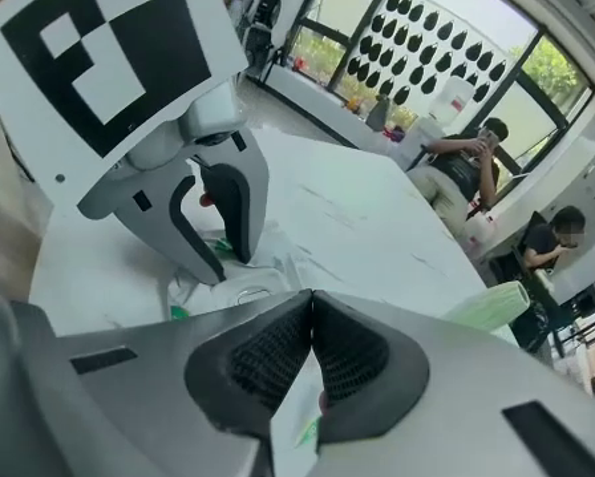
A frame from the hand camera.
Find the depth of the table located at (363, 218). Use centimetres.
33 cm
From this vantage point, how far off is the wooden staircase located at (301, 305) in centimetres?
The camera can't see the wooden staircase from here.
